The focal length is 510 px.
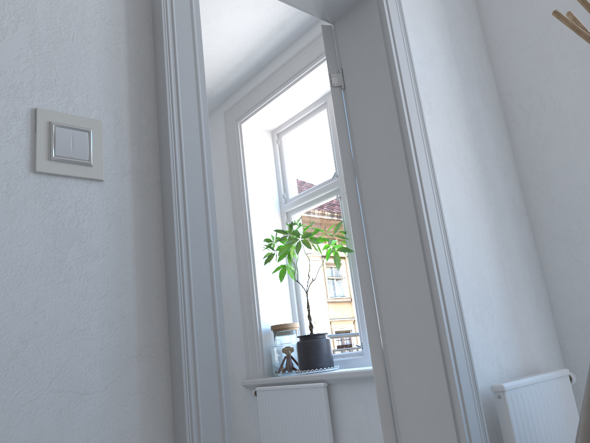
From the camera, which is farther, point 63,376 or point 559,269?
point 559,269

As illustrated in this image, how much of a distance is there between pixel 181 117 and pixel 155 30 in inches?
9.1

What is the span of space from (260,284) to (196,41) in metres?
2.62

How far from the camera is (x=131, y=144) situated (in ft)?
3.49

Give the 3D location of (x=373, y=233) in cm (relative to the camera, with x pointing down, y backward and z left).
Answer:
(3, -173, -27)

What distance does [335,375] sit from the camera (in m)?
2.89

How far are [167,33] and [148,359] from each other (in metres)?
0.70

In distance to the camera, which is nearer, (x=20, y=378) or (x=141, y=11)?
(x=20, y=378)

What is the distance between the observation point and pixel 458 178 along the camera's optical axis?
188cm

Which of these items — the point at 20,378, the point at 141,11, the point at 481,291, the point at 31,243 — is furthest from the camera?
the point at 481,291

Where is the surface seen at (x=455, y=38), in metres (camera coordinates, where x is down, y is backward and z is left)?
(-0.79, -2.18, -0.68)

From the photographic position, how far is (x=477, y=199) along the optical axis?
192cm

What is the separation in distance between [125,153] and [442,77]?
140 centimetres

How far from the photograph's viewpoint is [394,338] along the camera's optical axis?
1629 millimetres

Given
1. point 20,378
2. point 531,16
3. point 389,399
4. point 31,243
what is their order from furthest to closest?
point 531,16
point 389,399
point 31,243
point 20,378

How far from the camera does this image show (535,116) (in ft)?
7.11

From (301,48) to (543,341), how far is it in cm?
239

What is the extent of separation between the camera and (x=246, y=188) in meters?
3.84

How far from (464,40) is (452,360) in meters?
1.44

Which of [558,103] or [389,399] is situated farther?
[558,103]

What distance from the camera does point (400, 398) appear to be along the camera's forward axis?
1.59 metres

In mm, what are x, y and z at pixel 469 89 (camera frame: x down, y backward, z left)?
(-567, -2132, -730)

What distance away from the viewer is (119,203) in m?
1.01
